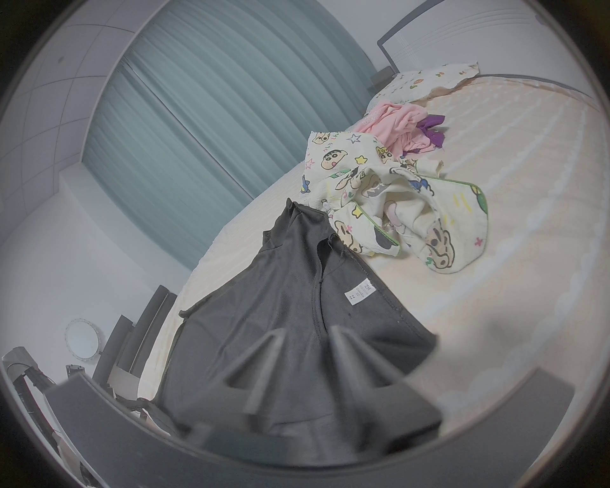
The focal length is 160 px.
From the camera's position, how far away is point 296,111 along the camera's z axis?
1185 millimetres

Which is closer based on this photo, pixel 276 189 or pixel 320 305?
pixel 320 305

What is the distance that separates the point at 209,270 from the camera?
0.698 m

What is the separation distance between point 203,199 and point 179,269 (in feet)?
4.158

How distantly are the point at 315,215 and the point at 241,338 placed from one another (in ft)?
0.788

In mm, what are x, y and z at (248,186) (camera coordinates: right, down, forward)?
(-564, -574, 1542)

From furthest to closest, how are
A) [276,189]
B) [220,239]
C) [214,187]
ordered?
[214,187] → [220,239] → [276,189]

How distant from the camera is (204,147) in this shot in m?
1.295

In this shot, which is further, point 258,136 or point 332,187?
point 258,136

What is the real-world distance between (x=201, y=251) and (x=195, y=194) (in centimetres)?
81.3

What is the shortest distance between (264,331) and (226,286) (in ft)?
0.838

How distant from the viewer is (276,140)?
1.319 metres

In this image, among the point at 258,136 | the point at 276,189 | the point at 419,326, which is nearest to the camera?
the point at 419,326

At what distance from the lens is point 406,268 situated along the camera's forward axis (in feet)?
0.516

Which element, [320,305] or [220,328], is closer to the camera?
[320,305]

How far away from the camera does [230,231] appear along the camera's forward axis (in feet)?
3.345

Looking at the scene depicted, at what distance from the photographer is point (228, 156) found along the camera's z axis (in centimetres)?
137.1

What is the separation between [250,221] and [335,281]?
686 mm

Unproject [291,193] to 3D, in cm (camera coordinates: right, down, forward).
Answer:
(-5.5, -20.8, 65.6)

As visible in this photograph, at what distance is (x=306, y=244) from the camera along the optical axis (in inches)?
10.79

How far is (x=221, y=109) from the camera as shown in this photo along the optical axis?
1115mm

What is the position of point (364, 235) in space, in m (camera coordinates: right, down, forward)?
(0.065, -0.009, 0.173)

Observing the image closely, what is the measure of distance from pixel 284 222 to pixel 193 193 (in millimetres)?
1764
